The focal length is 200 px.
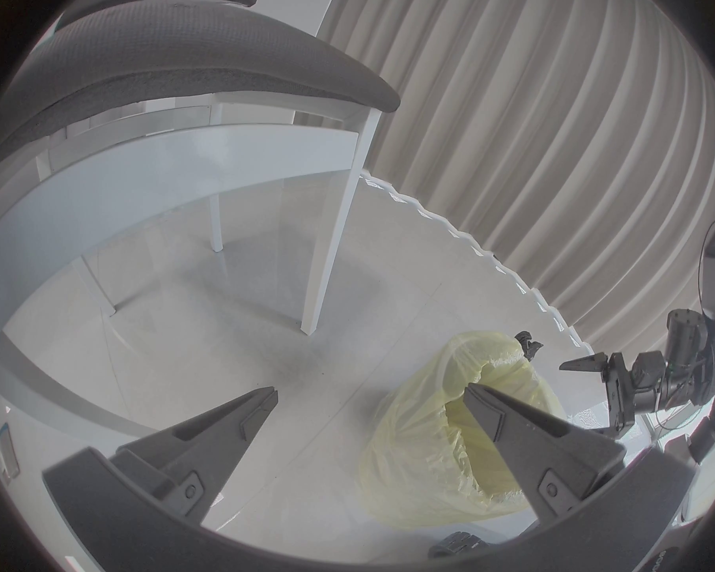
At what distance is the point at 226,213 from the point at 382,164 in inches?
42.75

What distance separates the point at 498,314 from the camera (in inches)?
29.37

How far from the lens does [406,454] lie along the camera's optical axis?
0.145 metres

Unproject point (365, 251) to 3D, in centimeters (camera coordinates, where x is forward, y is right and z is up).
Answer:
(74.7, 2.9, 12.9)

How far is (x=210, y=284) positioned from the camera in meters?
0.453

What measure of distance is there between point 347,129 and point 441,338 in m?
0.563

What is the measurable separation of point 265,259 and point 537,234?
1.338 m

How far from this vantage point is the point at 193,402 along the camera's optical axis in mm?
277

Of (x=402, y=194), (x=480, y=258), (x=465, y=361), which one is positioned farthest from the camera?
(x=402, y=194)

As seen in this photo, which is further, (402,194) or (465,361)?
(402,194)

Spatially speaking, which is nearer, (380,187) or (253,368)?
(253,368)

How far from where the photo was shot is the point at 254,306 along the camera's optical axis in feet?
1.502

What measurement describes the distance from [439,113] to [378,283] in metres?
1.111

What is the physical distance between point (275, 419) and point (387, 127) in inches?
62.00

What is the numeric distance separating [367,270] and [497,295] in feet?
2.189

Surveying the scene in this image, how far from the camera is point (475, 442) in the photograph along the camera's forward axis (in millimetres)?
259

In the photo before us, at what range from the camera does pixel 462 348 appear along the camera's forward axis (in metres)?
0.226

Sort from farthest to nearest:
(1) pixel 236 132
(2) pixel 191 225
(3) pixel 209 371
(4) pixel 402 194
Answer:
(4) pixel 402 194 > (2) pixel 191 225 > (3) pixel 209 371 > (1) pixel 236 132

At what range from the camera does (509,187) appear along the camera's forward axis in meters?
0.908

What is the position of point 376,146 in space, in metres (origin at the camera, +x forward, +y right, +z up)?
(1.274, 0.127, 0.990)

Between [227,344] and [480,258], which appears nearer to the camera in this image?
[227,344]

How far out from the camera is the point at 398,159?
126.1 centimetres

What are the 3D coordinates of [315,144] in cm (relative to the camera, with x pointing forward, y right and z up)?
(14.1, -3.4, 11.2)
